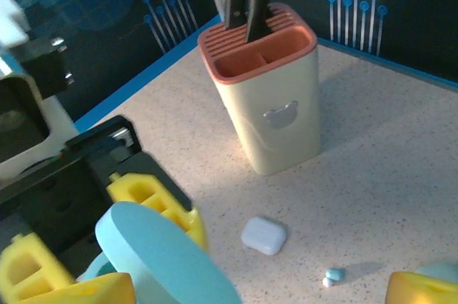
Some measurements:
Along the camera's viewing axis, the lid seen at (183,288) is 10 cm out.
The real-world width of the knife block seen at (266,79) is close to 12 cm.
The z-distance from the camera to the knife block seen at (266,79) is 39 cm.
